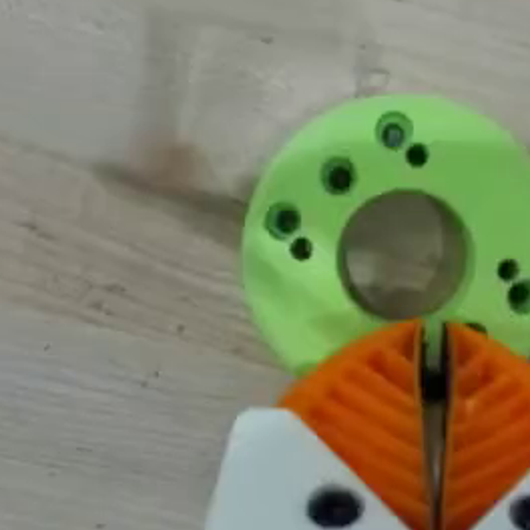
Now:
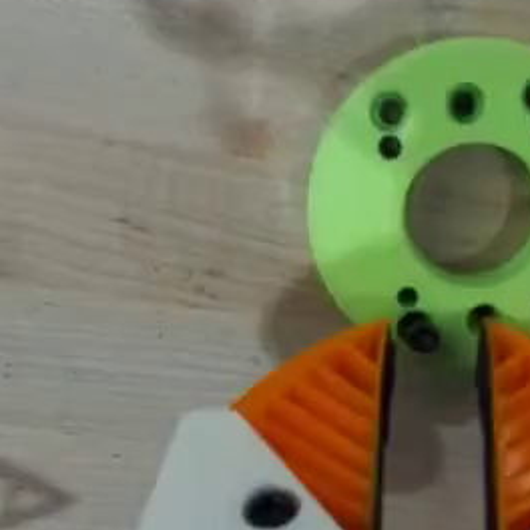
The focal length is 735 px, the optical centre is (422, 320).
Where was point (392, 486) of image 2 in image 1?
out of view
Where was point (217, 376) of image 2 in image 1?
[99, 396]
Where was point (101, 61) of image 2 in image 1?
[36, 71]
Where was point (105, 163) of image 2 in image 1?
[22, 168]
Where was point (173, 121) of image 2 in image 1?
[98, 137]
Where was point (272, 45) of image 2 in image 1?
[206, 80]
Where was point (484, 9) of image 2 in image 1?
[410, 78]
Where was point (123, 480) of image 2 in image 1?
out of view
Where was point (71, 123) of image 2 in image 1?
out of view
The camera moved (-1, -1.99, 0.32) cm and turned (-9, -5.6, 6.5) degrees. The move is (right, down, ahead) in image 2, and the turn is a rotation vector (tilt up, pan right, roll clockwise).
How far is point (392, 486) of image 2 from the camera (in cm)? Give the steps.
In image 1: out of view, so can't triangulate
Depth by eye ~ 23.3 cm
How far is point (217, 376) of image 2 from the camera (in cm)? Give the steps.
In image 1: (99, 396)
Lens distortion: small
Without the rotation = (99, 396) rotated by (9, 5.6, -6.5) degrees = (187, 310)
Shift in y = 310 - 376 = -66 px
Pixels from centre = 310 - 320 = -10 px
Depth = (focal length * move down - pixels from centre * move ahead) / shift = (735 * (-1.99) - (-10) * 0.32) / (-66) = (-1462.65 - (-3.2)) / (-66) = -1459.45 / (-66) = 22.1 cm
